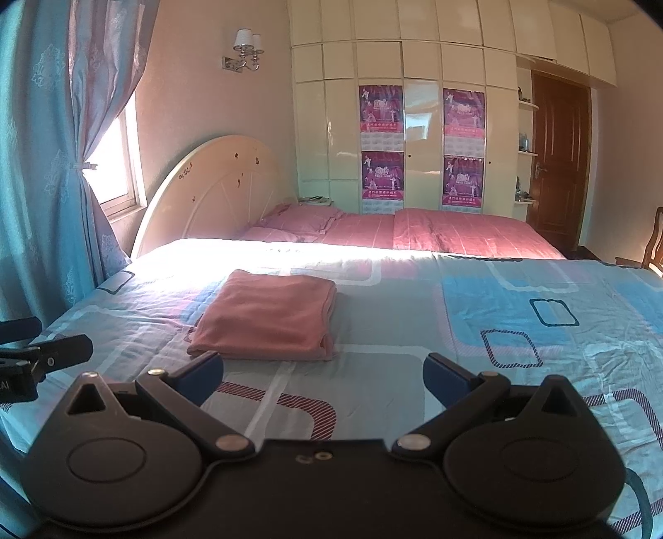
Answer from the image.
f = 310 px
pixel column 189, row 294 z-depth	0.7 meters.
depth reading for pixel column 408, row 214	2.1 meters.
farther from viewpoint pixel column 238, row 192 vs pixel column 359, row 354	Pixel column 238, row 192.
pixel column 321, row 44 vs pixel column 337, row 243 nearer	Pixel column 337, row 243.
range to pixel column 202, row 120	1.4 meters.
